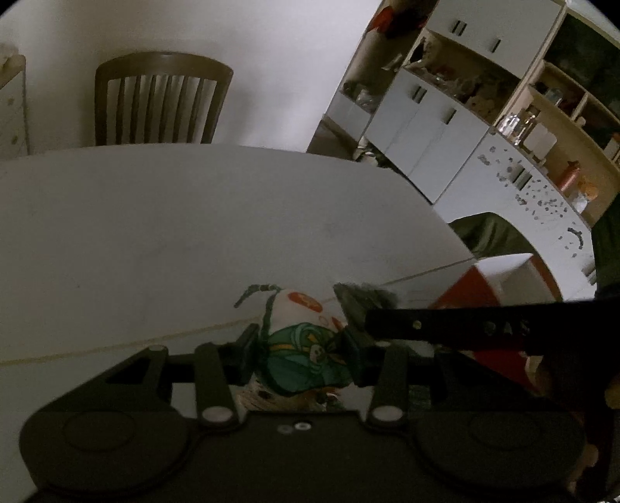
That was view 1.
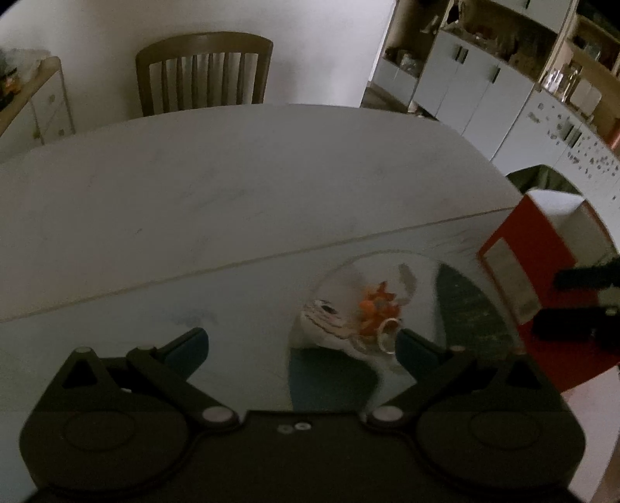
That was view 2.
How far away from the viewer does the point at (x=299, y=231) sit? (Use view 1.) It's roughly 0.34 metres from the lens.
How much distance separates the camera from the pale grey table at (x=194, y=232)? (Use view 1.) I'd estimate 0.28 metres.
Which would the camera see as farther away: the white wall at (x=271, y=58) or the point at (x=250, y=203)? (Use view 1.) The white wall at (x=271, y=58) is more distant.
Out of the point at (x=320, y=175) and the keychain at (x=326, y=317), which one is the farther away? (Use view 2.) The point at (x=320, y=175).
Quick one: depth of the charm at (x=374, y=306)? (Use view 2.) Roughly 0.22 metres from the viewpoint.
